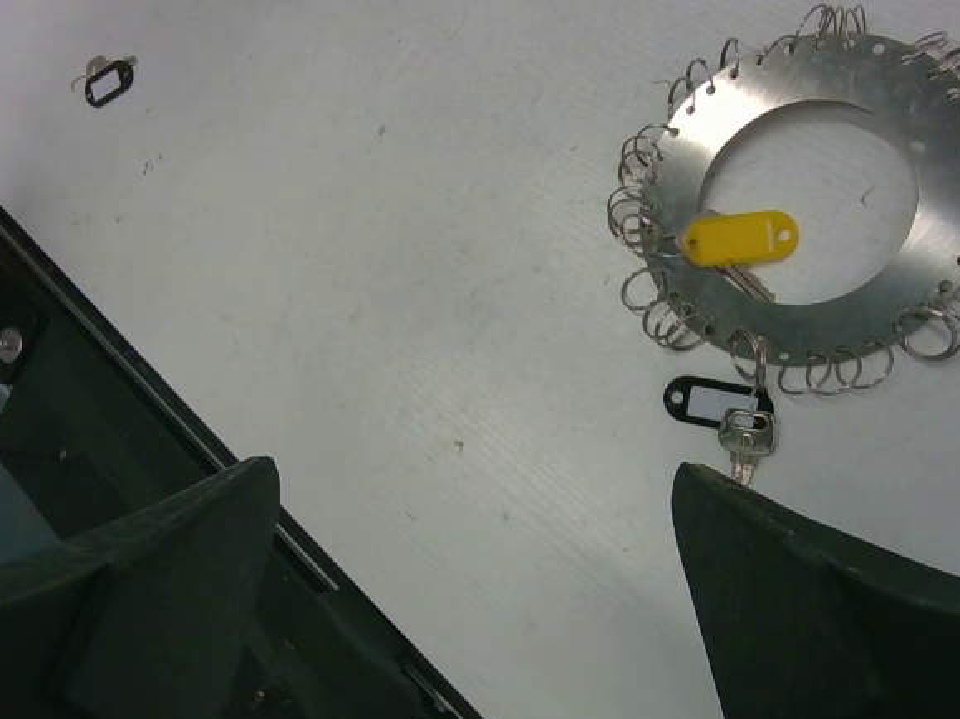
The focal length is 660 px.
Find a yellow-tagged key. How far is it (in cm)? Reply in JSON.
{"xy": [717, 241], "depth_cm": 29.2}
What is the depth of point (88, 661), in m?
0.078
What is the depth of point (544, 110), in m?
0.341
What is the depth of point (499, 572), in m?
0.343
